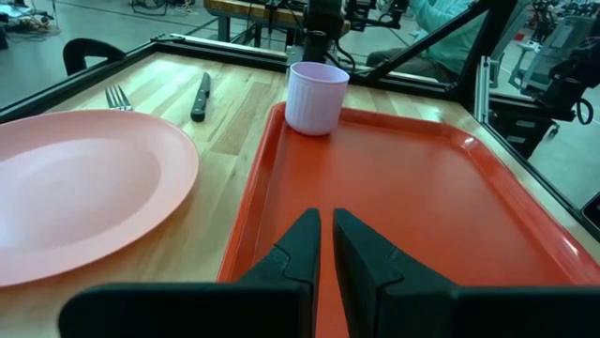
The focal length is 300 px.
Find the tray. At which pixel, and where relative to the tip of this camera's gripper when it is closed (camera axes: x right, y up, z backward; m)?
(403, 188), offset (0.122, -0.003, -0.283)

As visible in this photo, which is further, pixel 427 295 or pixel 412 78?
pixel 412 78

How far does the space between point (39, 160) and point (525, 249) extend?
0.542 m

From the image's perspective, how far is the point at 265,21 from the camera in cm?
163.5

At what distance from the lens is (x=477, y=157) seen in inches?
18.77

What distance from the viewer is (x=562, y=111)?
2.395ft

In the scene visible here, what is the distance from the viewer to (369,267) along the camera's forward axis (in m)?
0.068

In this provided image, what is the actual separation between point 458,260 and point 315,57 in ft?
1.782

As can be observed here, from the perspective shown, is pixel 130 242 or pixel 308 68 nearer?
pixel 130 242

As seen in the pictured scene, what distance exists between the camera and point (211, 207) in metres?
0.315

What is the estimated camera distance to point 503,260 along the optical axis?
0.309 m

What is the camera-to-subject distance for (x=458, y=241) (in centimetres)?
32.4

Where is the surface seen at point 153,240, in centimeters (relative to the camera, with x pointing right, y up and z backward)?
(-13.3, -6.2, -27.0)

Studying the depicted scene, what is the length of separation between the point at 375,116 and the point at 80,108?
0.461 m

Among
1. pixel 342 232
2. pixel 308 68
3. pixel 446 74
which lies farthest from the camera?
pixel 446 74

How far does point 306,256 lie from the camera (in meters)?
0.070

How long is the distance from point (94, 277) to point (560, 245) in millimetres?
443

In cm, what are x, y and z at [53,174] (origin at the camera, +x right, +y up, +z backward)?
(-26.2, -0.3, -31.7)
